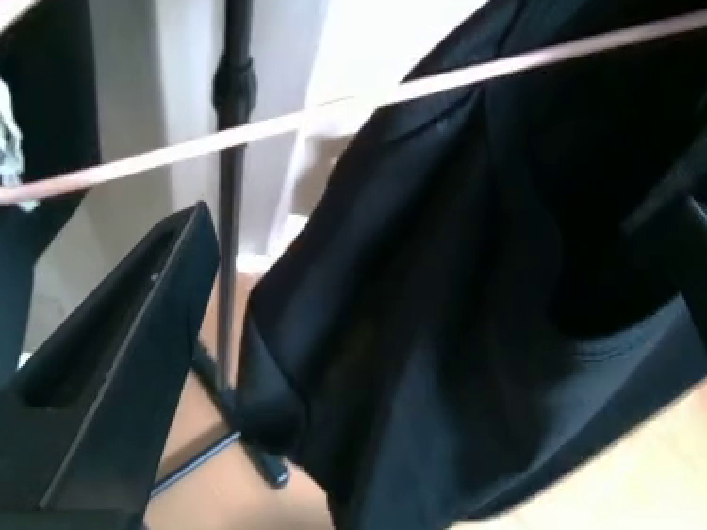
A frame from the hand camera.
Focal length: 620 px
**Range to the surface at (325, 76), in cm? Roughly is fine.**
Around 90 cm.

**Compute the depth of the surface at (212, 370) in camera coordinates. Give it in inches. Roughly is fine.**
48 in.

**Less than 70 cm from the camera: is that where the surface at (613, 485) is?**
No.

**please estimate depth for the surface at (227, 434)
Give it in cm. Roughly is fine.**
Looks like 116 cm.

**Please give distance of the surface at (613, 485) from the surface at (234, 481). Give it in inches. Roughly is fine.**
Roughly 30 in.

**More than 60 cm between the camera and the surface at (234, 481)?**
Yes.

